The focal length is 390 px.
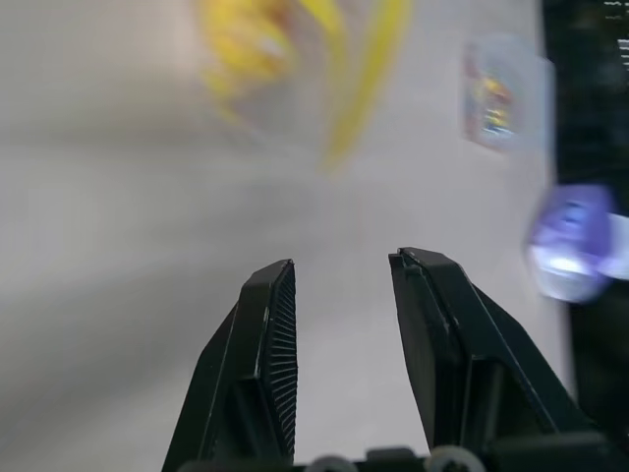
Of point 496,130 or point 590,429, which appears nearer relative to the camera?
point 590,429

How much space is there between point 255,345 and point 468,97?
0.365 meters

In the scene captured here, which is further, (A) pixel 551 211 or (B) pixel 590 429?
(A) pixel 551 211

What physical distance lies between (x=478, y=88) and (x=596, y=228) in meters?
0.199

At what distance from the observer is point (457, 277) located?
0.072 m

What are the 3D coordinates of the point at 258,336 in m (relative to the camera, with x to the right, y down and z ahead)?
(-0.009, 0.018, 0.068)

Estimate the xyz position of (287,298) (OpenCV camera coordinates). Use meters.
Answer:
(-0.005, 0.014, 0.087)

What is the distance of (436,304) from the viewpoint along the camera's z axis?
2.77 inches

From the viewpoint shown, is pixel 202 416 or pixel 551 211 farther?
pixel 551 211

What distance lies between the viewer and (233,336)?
69 millimetres

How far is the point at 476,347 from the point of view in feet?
0.202

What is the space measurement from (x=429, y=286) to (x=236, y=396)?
4.0 centimetres

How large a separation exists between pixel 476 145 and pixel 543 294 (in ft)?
0.713

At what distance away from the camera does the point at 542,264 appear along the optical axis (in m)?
0.430

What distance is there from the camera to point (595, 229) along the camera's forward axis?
40.8 centimetres

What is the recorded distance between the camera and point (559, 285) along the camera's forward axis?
427 mm

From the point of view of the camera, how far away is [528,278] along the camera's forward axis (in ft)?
1.450

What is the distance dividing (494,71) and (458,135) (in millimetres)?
98

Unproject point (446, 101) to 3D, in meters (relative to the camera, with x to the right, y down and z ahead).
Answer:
(0.120, -0.119, 0.341)

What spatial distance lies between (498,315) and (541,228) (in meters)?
0.433

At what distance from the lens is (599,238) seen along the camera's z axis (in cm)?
40.6
